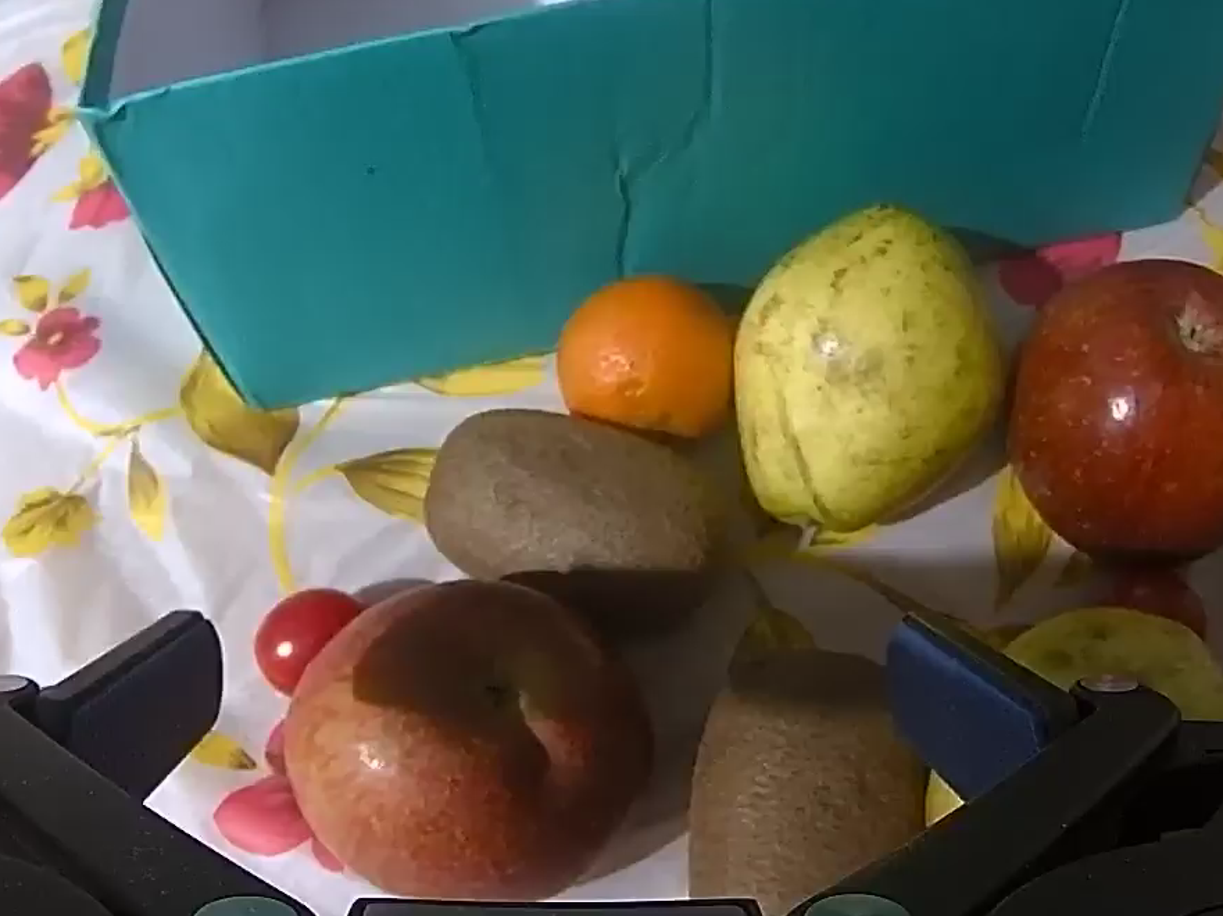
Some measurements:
Question: Is the yellow-green pear narrow enough to fit between fingers with a 4 cm opening?
Answer: no

Question: Give the horizontal direction the red apple has to move in to be centred in the image.
Answer: left

Question: I'm trying to figure out the layout here. Is the red apple on the left or the right of the yellow-green pear in the photo?
Answer: right

Question: To drag the empty teal box at (687, 121) across to the yellow-green pear, does it go up or down in the image?
Answer: down

Question: Relative position in the image: is the red apple right or left of the empty teal box at (687, 121)?
Answer: right

